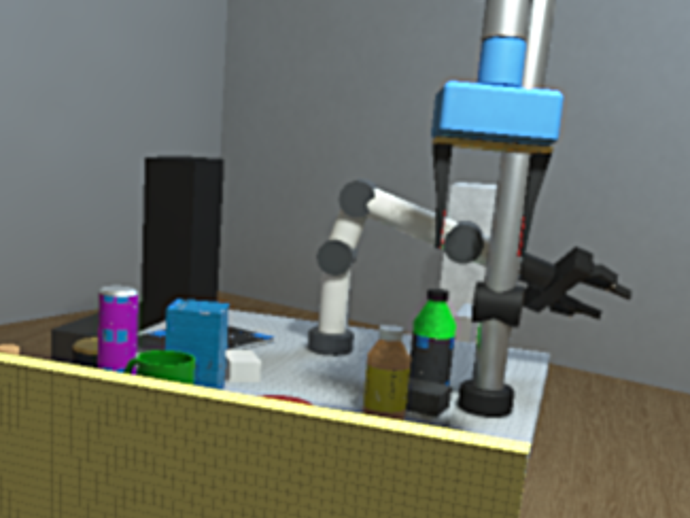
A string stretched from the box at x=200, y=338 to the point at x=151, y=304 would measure 135.8 centimeters.
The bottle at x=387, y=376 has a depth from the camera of 112.5 centimeters.
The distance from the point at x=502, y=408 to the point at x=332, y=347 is 33.9 centimeters.
